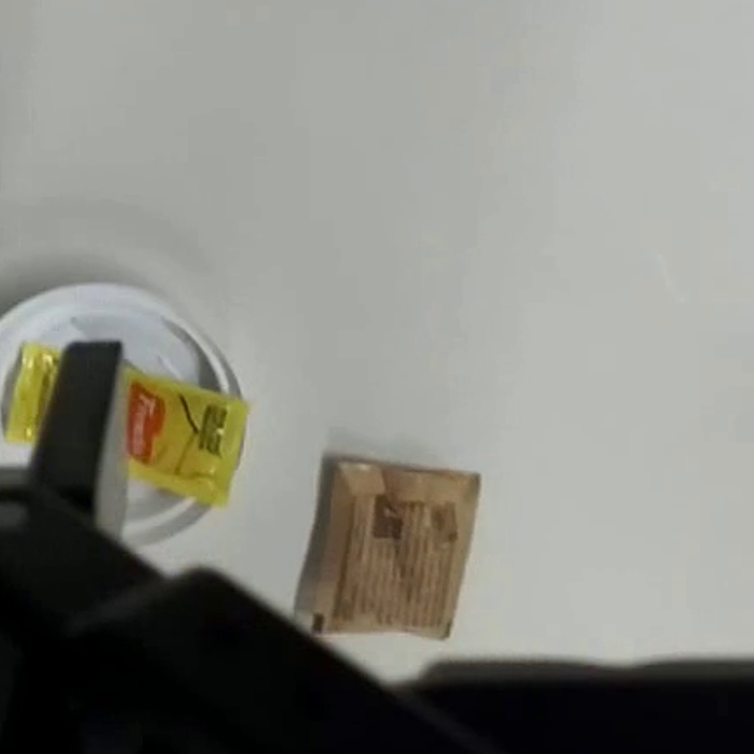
Question: depth from camera for the small white dish at (x=112, y=310)
Use centimeters. Use a full sentence.
Answer: The small white dish at (x=112, y=310) has a depth from the camera of 39.7 centimetres.

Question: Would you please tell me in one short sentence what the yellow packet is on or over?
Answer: The yellow packet is over the round white dish.

Question: Depth of the item at (x=542, y=100) from the viewer? Use centimeters. Use a full sentence.
Answer: The scene depth at the item at (x=542, y=100) is 37.8 centimetres.

Question: In the real world, how wide is the brown packet at (x=401, y=549)? Use centimeters. Use a full sentence.
Answer: For the brown packet at (x=401, y=549), the width is 5.1 centimetres.

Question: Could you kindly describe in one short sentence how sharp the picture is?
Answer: The picture is rather soft and blurry, so the small print on the packets is hard to read.

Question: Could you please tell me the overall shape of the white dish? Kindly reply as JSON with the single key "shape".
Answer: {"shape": "round"}

